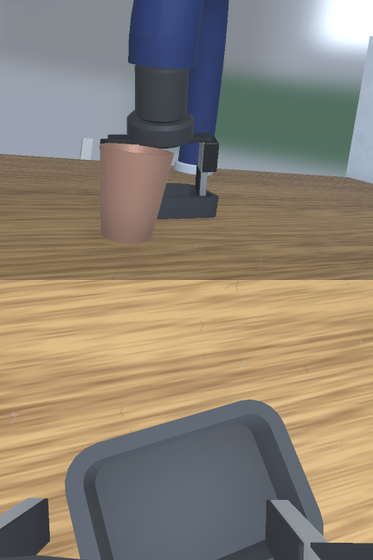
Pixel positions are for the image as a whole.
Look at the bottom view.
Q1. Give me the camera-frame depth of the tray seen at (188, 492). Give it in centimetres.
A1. about 13.7 cm

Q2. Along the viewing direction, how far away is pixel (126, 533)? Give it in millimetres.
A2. about 128 mm

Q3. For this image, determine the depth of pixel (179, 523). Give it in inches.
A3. about 5.2 in

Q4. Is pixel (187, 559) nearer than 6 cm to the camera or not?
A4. no

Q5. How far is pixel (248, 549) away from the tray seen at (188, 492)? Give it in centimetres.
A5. about 4.2 cm

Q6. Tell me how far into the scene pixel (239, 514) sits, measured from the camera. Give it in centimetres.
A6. about 13.8 cm

